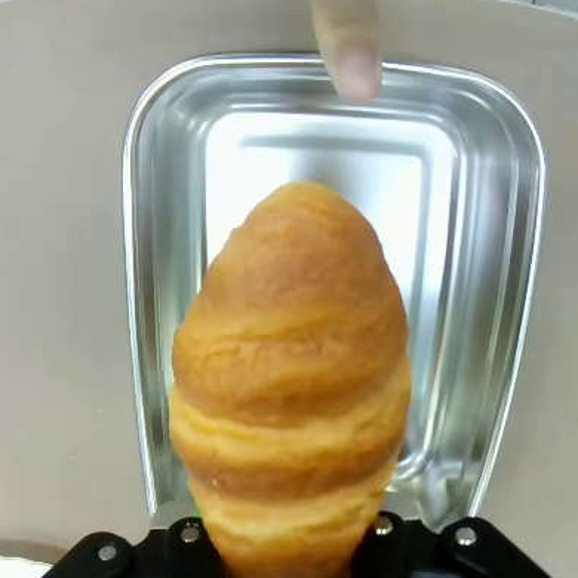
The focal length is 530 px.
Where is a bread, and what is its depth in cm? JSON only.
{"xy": [291, 393], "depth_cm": 9.0}
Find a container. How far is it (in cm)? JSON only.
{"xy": [439, 159], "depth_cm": 19.1}
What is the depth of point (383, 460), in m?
0.10
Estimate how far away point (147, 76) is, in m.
0.19
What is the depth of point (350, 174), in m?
0.20
